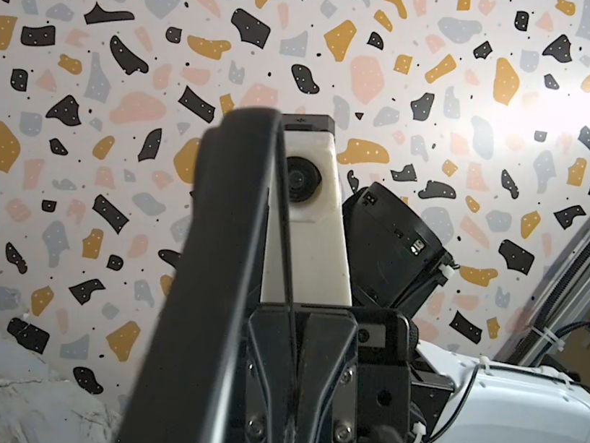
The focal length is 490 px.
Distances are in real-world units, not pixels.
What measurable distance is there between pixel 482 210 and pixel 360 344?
1.862ft

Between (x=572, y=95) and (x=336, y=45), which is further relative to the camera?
(x=572, y=95)

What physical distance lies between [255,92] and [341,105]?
0.12 m

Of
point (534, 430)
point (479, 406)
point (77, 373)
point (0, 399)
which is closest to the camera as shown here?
point (479, 406)

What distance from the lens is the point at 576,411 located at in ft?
1.30

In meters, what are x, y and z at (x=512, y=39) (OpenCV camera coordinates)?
(0.319, -0.252, 0.706)

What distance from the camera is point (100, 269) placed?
67.5 centimetres

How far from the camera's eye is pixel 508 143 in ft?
2.37

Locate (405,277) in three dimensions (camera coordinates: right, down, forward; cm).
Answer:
(6.4, 3.0, 28.7)

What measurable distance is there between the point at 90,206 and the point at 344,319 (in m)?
0.56

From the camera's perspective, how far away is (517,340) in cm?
75.3

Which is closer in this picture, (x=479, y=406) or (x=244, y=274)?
(x=244, y=274)

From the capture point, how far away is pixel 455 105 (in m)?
0.71

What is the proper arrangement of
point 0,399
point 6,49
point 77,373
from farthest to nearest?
1. point 77,373
2. point 6,49
3. point 0,399

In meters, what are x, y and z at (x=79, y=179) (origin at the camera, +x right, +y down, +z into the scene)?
(-0.293, -0.055, 0.653)

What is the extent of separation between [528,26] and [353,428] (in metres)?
0.69

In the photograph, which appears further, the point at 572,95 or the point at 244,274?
the point at 572,95

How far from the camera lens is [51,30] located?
615mm

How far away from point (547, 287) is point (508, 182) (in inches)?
6.28

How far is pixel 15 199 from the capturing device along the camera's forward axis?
64.4cm

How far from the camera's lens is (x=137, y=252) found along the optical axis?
0.68 m

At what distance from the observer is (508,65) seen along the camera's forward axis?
27.95 inches

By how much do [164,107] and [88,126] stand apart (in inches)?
4.07
